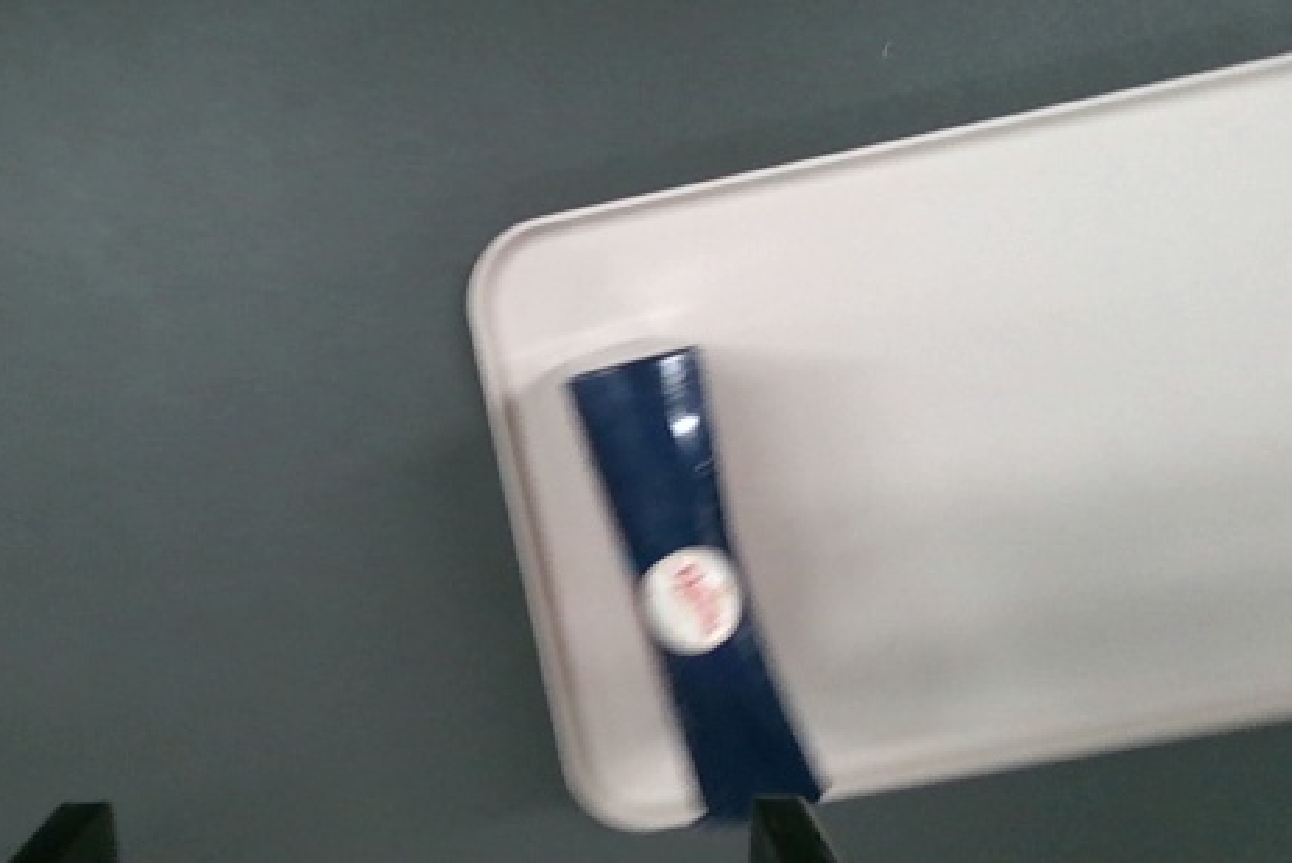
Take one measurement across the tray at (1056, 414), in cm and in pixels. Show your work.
True size ≈ 25.7 cm
Edges: (918, 137), (1029, 764)
Apparent size = √((1029 - 918)² + (764 - 137)²) = 637 px
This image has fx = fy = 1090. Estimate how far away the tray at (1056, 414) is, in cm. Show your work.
Depth = focal length · true size / apparent size = 1090 · 25.7 / 637 = 44.0 cm
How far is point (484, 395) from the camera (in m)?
0.432
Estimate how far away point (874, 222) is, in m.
0.414
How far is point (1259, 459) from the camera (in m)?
0.426
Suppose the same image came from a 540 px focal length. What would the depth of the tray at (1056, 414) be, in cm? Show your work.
Depth = focal length · true size / apparent size = 540 · 25.7 / 637 = 21.8 cm
